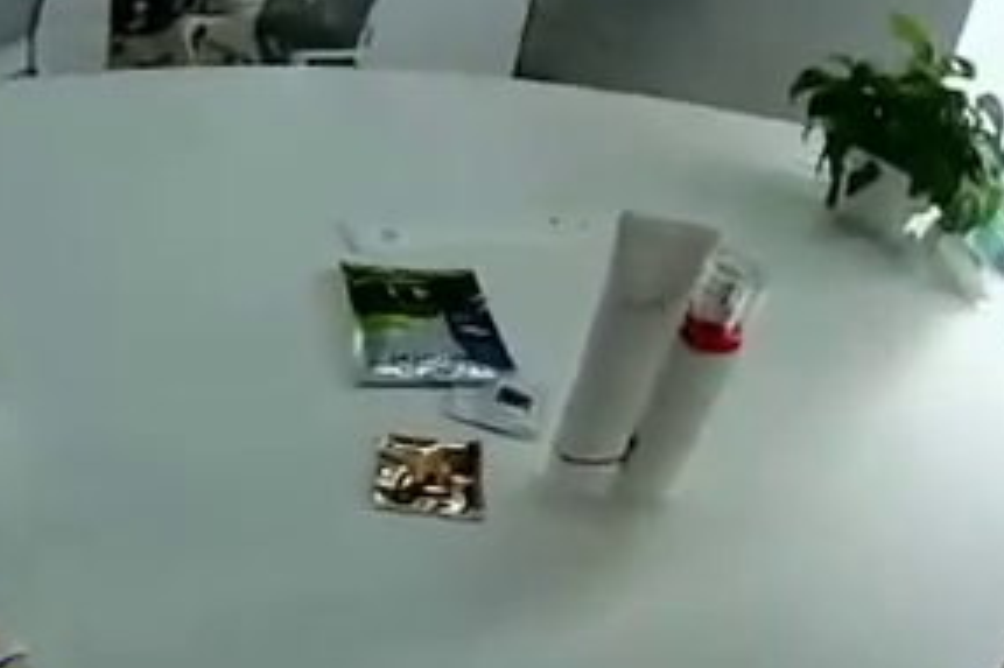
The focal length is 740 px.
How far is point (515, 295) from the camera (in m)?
0.635
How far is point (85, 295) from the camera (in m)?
0.507
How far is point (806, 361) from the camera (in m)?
0.665
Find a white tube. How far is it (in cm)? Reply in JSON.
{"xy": [655, 271], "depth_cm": 36.0}
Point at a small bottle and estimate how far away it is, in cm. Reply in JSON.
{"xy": [711, 334], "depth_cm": 39.2}
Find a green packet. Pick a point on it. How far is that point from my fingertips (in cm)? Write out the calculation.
Where the fingertips would meet: pixel (464, 661), depth ≈ 12.4 cm
Green packet: pixel (432, 334), depth ≈ 55.1 cm
Ahead = object depth − fingertip depth = 55.1 − 12.4 = 42.7 cm
Right of the fingertips ≈ -3.3 cm
Down from the fingertips ≈ -8.3 cm
Straight-line distance = √(ahead² + right² + down²) = √(42.7² + (-3.3)² + (-8.3)²) = 43.6 cm
